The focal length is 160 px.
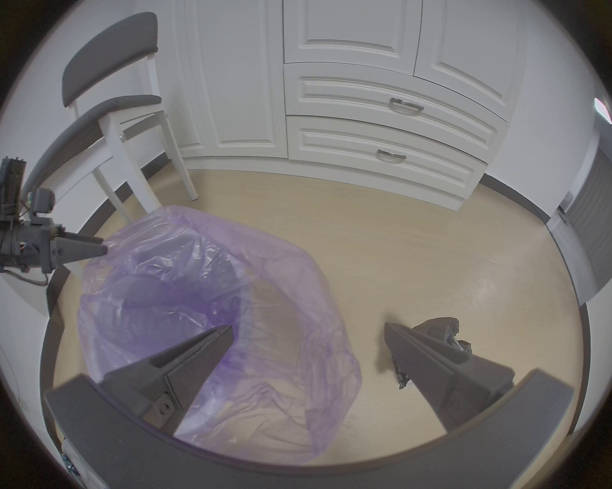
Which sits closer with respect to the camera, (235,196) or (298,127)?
(298,127)

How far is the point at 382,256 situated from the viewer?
44.7 centimetres

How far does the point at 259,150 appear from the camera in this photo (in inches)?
25.08

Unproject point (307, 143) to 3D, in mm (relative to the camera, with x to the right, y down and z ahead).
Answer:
(5, -388, 571)

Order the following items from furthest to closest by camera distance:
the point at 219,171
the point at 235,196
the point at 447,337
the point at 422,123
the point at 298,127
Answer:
the point at 219,171, the point at 235,196, the point at 298,127, the point at 422,123, the point at 447,337

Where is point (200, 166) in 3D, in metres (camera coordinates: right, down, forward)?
(-0.594, -0.440, 0.778)

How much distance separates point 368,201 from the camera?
600 millimetres

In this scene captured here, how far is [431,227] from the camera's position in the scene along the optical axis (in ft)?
1.72

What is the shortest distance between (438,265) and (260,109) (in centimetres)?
80.9

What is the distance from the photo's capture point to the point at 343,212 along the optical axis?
1.832 feet

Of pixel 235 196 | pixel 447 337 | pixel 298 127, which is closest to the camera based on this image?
pixel 447 337

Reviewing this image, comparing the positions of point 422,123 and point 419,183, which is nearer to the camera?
point 422,123

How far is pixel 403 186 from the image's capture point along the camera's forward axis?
597mm

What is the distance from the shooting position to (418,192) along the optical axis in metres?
0.59

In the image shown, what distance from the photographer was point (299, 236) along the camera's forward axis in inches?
19.41

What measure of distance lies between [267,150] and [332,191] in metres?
0.33

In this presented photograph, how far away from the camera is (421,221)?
541 millimetres

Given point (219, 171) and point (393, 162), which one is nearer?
point (393, 162)

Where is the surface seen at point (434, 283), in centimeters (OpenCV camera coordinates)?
(36.3, 10.9, 38.8)

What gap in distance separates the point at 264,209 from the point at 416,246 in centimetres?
52.4

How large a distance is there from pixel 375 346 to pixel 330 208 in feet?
1.45

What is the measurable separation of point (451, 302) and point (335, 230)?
404mm

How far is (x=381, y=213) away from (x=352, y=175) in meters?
0.21
